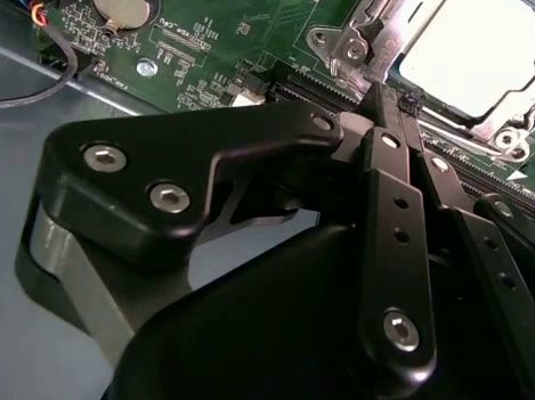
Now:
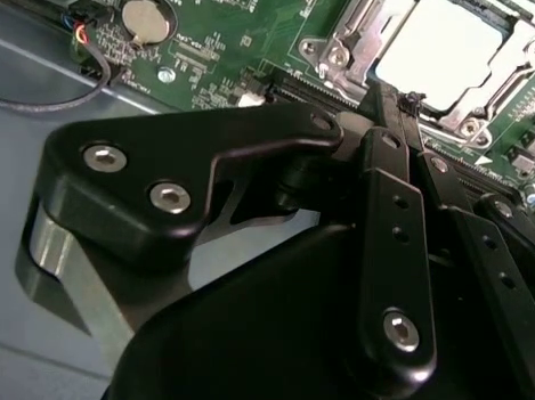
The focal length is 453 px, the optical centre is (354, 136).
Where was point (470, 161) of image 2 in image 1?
[502, 176]
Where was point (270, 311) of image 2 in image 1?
on the gripper
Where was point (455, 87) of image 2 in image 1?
[493, 90]
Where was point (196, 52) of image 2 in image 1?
[183, 42]
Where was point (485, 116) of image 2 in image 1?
[525, 125]
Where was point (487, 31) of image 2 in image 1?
out of view
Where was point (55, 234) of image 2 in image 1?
on the gripper
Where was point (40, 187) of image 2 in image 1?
on the gripper
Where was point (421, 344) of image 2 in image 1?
on the gripper
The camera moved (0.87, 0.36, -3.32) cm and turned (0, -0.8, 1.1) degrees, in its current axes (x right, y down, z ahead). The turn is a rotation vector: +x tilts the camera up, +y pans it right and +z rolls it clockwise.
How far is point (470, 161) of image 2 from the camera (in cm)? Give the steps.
Match in image 1: (502, 176)
Lens distortion: small
Corrected for the turn = (502, 176) rotated by (0, 0.8, -1.1) degrees = (510, 173)
Parallax in x = 510 − 470 = 40 px
Pixels from centre = 510 − 354 = 156 px
Depth = (focal length × move right − pixels from centre × move ahead) / parallax = (453 × 0.87 − 156 × (-3.32)) / 40 = (394.11 − (-517.92)) / 40 = 912.03 / 40 = 22.8 cm
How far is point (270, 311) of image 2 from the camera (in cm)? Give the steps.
Match in image 1: it moves with the camera, so can't triangulate
Depth by eye ≈ 6.5 cm
